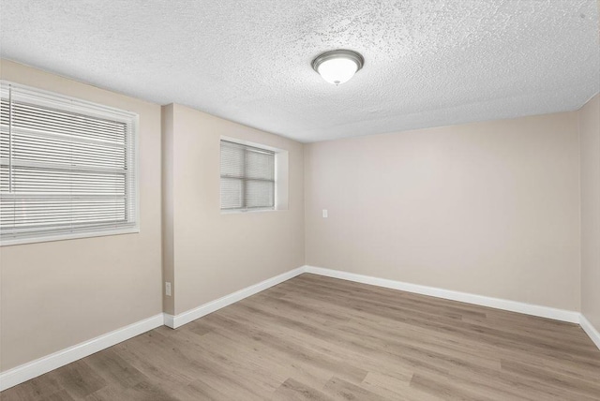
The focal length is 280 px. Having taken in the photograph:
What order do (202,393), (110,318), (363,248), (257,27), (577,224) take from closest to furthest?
1. (257,27)
2. (202,393)
3. (110,318)
4. (577,224)
5. (363,248)

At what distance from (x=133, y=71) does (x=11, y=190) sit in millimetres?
1242

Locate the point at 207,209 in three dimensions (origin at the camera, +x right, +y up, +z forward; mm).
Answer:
(-1084, -105, 3275)

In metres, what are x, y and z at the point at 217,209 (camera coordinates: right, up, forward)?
(-1.00, -0.11, 3.39)

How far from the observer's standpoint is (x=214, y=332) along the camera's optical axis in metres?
2.83

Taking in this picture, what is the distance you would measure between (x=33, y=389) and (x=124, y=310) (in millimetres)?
775

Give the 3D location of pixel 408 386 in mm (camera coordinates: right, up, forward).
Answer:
(784, -1348, 2021)

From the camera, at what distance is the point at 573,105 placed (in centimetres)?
288

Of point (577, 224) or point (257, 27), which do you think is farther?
point (577, 224)

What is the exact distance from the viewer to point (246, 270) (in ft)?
12.5

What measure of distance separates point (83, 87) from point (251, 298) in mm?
2930

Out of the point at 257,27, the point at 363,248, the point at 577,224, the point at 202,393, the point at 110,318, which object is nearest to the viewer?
the point at 257,27

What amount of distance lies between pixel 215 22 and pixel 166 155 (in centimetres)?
177

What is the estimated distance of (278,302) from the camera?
365 cm

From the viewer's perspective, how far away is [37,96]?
2.14 metres

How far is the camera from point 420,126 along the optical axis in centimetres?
382

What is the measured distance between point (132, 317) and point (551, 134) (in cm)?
491

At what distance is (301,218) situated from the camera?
4.98 meters

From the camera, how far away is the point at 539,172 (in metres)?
3.23

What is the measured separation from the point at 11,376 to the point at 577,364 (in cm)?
433

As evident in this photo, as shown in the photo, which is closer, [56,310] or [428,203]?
[56,310]

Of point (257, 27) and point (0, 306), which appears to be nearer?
point (257, 27)

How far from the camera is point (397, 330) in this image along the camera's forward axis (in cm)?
289
